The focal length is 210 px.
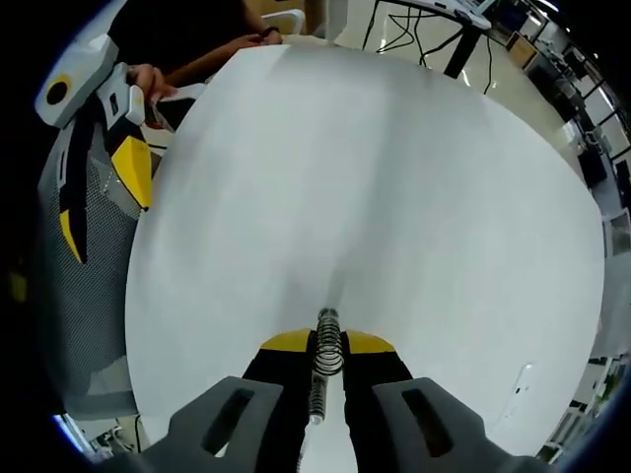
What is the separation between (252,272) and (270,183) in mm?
86

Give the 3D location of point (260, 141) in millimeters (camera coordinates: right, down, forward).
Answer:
(-69, -109, 202)

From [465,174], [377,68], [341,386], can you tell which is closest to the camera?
[341,386]

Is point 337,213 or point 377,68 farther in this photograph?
point 377,68

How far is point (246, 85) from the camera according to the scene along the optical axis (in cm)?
22.1

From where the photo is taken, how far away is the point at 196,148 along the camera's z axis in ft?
0.669

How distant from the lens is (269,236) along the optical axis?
185 mm

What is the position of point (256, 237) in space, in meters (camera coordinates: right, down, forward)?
(-0.062, -0.003, 0.185)

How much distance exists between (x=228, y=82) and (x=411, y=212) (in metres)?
0.317

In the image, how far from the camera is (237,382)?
0.181 ft

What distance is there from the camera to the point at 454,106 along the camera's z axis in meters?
0.214

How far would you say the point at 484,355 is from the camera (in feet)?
0.529

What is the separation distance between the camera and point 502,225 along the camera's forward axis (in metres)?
0.185

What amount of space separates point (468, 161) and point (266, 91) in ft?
0.896

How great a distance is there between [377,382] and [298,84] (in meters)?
0.307

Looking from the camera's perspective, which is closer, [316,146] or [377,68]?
[316,146]

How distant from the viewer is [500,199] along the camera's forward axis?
191 millimetres
